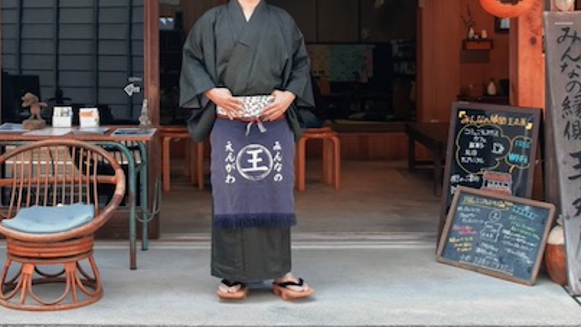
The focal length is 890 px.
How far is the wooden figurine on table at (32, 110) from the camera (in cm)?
782.4
